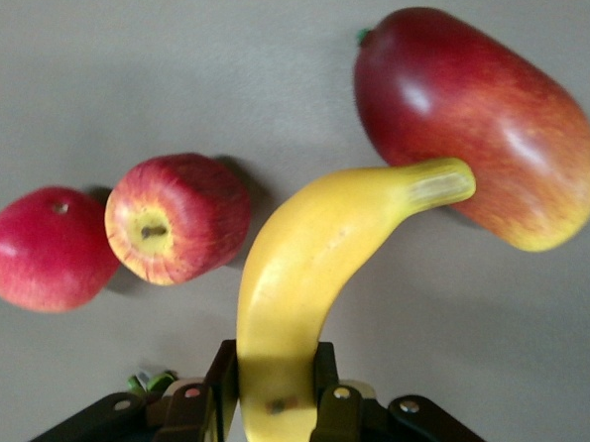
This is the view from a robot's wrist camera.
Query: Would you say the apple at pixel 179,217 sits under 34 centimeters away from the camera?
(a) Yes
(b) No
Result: (a)
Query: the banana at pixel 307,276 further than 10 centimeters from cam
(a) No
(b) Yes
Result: (b)
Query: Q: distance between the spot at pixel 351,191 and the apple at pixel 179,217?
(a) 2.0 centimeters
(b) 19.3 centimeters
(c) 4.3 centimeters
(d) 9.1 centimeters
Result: (d)
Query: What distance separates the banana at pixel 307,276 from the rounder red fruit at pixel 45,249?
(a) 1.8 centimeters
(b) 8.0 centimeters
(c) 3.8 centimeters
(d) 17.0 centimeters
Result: (d)
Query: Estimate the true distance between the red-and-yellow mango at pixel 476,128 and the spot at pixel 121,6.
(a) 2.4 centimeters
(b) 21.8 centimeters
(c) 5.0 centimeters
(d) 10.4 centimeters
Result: (b)
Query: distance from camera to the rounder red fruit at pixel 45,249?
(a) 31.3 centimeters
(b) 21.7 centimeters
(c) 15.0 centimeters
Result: (b)
